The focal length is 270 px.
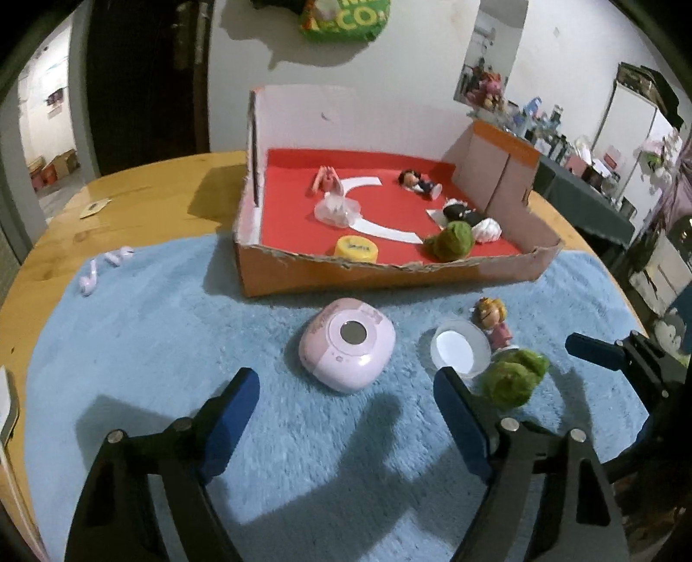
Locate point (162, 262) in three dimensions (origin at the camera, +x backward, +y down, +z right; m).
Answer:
(-0.170, -0.029, -0.144)

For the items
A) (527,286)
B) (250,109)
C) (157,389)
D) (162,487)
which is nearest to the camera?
(162,487)

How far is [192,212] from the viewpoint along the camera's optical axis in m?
0.226

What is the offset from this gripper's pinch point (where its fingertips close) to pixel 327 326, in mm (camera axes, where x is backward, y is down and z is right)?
(-2, -21, -9)

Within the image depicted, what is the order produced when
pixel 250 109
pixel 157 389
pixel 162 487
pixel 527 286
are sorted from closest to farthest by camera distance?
pixel 162 487 → pixel 157 389 → pixel 250 109 → pixel 527 286

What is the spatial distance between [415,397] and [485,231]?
0.173 meters

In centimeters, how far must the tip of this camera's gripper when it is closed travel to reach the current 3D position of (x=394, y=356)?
3.7

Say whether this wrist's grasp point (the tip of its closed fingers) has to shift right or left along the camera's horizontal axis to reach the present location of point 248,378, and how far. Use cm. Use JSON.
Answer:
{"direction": "left", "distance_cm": 4.0}

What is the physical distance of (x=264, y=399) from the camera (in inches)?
4.95

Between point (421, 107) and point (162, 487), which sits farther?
point (421, 107)

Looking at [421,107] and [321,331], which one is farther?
[421,107]

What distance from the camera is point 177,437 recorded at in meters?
0.062

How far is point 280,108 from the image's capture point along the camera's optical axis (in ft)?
0.747

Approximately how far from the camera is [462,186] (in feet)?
1.058

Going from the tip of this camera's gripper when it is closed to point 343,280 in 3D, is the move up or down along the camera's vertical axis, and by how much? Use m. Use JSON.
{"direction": "up", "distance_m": 0.046}

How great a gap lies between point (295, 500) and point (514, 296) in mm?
226

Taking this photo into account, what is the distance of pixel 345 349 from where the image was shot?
0.416ft

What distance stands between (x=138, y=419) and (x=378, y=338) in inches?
5.57

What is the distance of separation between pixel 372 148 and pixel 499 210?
0.173 meters

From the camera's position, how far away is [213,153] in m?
0.328

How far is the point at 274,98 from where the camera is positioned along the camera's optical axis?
21.6 cm

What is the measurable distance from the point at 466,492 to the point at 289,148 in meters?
0.350

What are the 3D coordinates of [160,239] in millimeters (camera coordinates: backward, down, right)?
(-196, -55, -171)

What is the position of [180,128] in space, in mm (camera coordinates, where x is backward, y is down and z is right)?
(-606, -560, -544)

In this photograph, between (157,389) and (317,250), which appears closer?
(157,389)

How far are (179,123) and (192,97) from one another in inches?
4.21

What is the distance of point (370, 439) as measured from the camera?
0.121 metres
